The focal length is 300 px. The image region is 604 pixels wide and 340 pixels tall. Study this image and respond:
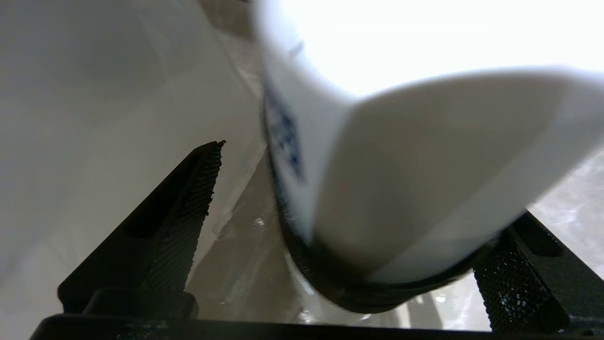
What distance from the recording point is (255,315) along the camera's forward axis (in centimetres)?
23.2

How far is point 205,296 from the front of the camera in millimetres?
235

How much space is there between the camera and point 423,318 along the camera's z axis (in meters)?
0.235
